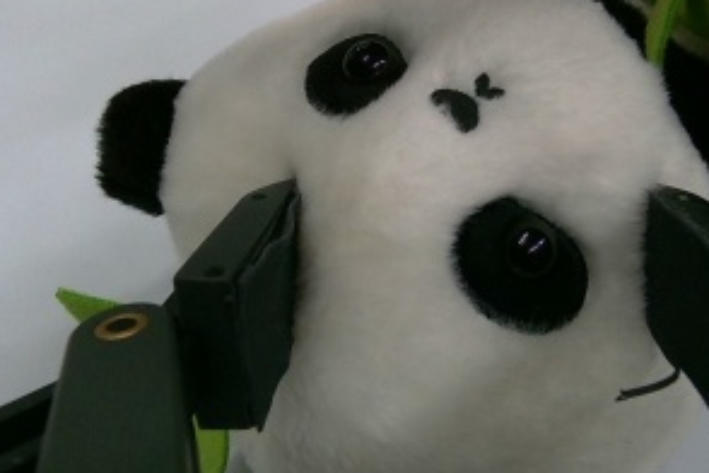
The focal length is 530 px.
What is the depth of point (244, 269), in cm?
6.9
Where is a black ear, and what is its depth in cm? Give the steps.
Location: (136, 124)
Endpoints: (125, 201), (145, 83)
Size in pixels = sqrt((145 - 125)^2 + (201 - 83)^2) = 120 px
Physical size: about 2.5 cm
Depth = focal length * physical size / size in pixels = 530 * 2.5 / 120 = 11.0 cm
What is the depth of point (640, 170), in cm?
8.8
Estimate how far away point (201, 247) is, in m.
0.073
